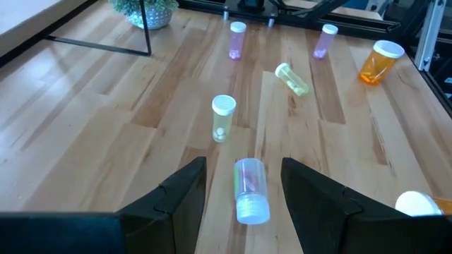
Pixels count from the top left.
[request] If a banner gradually covered the image from the bottom up, which of the yellow-green bottle seen at (284, 73) or the ribbed white cap seen at (251, 205) would be hidden first?
Options: the ribbed white cap | the yellow-green bottle
[reply] the ribbed white cap
[request] A helper must lay a rope straight from the camera to one object. Which requires the shortest rope, the yellow-green bottle seen at (284, 73) or the ribbed white cap seen at (251, 205)?
Options: the yellow-green bottle | the ribbed white cap
[reply] the ribbed white cap
